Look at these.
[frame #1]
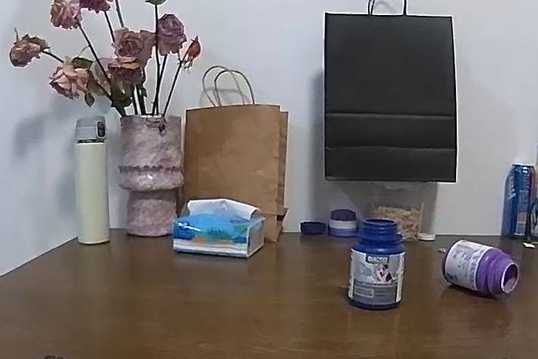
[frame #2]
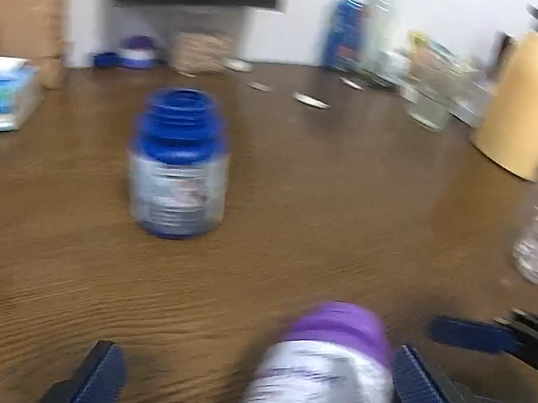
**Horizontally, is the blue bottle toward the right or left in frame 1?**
Right

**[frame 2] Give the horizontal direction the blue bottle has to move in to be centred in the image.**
Right

